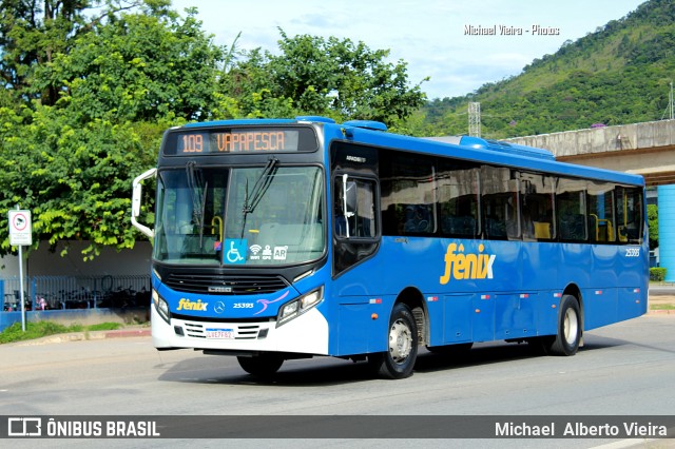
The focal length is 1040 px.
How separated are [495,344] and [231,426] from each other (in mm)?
13209

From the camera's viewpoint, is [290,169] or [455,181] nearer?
[290,169]

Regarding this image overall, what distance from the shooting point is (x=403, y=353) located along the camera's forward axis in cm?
1429

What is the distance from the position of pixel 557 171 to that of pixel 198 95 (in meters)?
15.6

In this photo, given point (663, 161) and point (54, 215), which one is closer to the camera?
point (54, 215)

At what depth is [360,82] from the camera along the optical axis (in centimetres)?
3809

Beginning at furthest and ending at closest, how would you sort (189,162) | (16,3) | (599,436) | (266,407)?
(16,3) → (189,162) → (266,407) → (599,436)

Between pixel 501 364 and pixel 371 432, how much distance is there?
8072 millimetres

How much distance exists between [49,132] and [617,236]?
49.8 ft

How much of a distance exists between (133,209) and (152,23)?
71.1 feet

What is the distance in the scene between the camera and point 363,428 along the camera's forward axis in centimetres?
980

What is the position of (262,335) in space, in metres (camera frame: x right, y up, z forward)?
(-0.92, -1.35, 12.64)

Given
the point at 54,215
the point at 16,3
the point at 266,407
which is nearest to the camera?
the point at 266,407

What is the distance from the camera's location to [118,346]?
22.5 metres

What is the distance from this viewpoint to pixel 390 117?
3884 cm

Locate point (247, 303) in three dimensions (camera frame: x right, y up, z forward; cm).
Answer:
(-110, -96, 1268)

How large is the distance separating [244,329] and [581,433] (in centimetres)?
463

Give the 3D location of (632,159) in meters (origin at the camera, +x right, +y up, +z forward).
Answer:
(12.07, 2.66, 42.62)

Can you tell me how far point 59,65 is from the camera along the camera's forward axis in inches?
1293

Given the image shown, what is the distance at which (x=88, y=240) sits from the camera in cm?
2992

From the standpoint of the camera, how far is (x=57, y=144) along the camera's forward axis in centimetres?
2702

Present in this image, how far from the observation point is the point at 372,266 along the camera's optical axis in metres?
13.6

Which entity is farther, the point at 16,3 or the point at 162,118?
the point at 16,3
